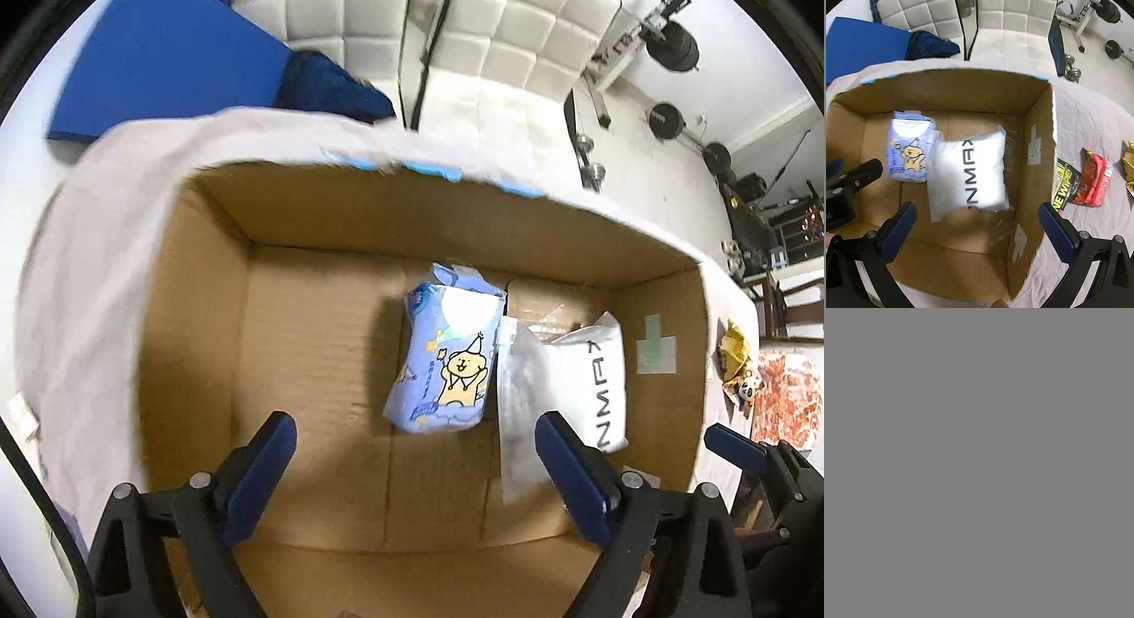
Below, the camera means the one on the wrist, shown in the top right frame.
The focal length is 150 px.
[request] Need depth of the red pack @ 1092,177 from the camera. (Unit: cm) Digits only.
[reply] 19.2
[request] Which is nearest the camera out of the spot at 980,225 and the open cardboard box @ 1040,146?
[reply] open cardboard box @ 1040,146
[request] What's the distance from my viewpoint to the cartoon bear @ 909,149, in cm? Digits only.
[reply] 19.0
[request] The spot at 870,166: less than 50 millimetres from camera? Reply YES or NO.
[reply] NO.
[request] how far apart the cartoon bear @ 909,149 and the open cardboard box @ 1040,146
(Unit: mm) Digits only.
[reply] 169
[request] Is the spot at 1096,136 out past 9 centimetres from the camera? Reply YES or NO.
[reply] YES.
